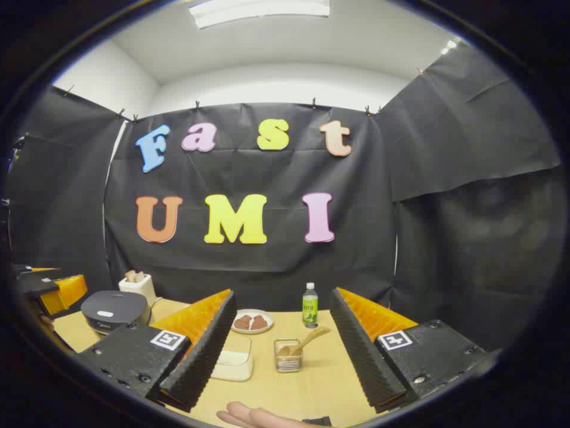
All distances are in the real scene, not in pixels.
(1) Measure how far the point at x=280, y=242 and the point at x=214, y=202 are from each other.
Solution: 18.1 in
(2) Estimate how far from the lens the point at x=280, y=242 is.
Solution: 41.6 in
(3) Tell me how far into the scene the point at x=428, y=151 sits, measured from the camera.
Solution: 28.0 in
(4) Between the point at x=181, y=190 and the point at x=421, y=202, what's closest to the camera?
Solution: the point at x=421, y=202
